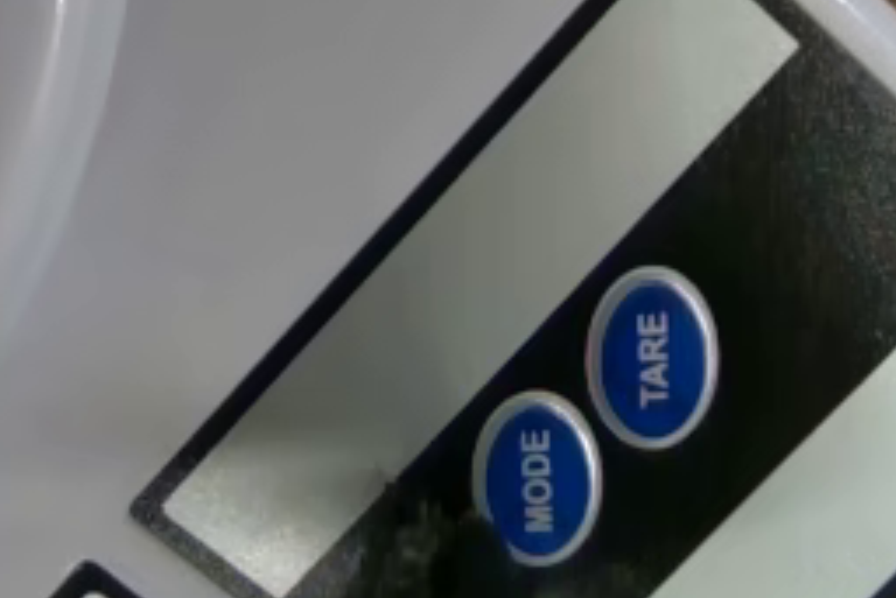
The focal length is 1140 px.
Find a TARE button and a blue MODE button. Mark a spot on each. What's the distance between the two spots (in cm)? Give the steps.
TARE button: pixel (649, 368), depth ≈ 9.6 cm
Blue MODE button: pixel (533, 449), depth ≈ 9.7 cm
Gap in the image plane ≈ 1.2 cm
Depth gap = 9.7 − 9.6 = 0.1 cm
Straight-line distance = √(gap in the image plane² + depth gap²) = √(1.2² + 0.1²) = 1.2 cm
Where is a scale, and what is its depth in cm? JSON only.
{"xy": [323, 64], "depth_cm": 9.3}
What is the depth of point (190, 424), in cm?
9.6
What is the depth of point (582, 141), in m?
0.094
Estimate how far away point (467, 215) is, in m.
0.094
